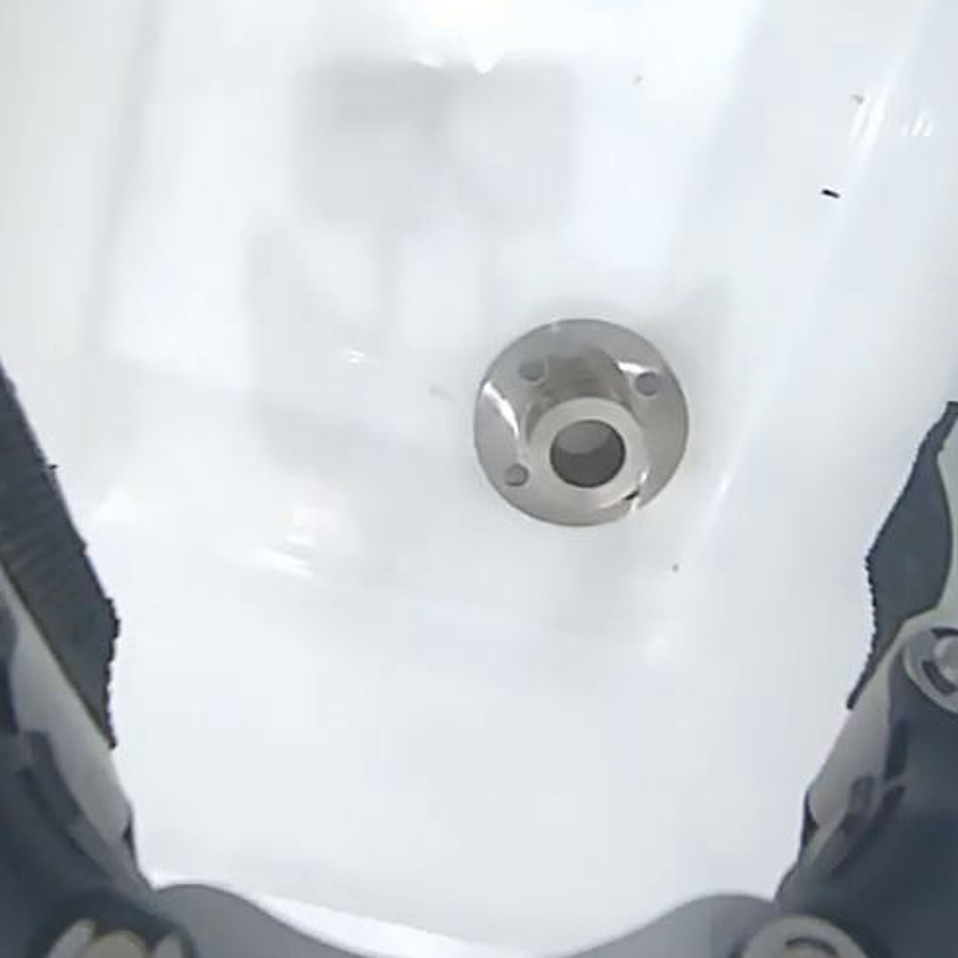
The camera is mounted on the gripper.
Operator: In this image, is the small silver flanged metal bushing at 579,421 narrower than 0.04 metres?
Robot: no
